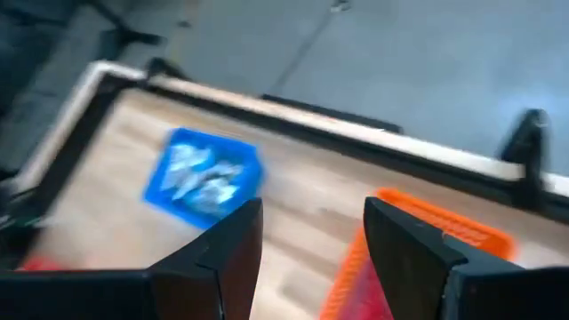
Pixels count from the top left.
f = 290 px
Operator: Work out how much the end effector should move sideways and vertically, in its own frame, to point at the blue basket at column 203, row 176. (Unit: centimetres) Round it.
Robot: left 13 centimeters; down 10 centimeters
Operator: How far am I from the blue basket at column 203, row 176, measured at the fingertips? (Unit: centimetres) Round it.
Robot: 30 centimeters
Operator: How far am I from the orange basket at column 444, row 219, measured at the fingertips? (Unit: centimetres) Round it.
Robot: 19 centimeters
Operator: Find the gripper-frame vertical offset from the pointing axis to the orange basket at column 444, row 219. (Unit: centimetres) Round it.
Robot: down 8 centimeters
